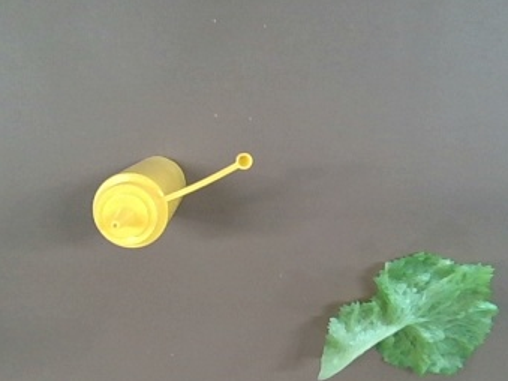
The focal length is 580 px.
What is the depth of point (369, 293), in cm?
51.6
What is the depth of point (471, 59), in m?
0.464
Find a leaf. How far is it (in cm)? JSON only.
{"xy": [429, 314], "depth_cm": 50.0}
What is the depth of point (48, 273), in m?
0.516
